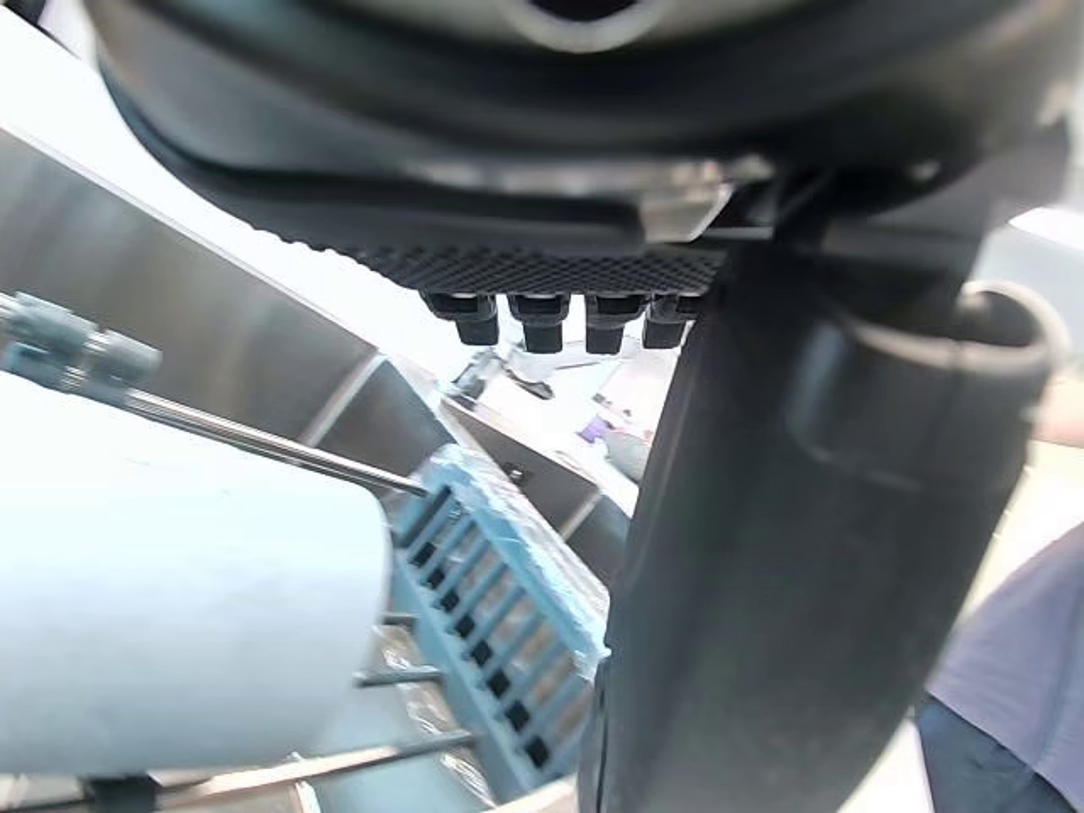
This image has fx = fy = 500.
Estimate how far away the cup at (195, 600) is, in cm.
10.8
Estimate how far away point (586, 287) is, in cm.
7.8
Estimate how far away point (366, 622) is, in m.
0.12
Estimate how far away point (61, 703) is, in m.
0.09
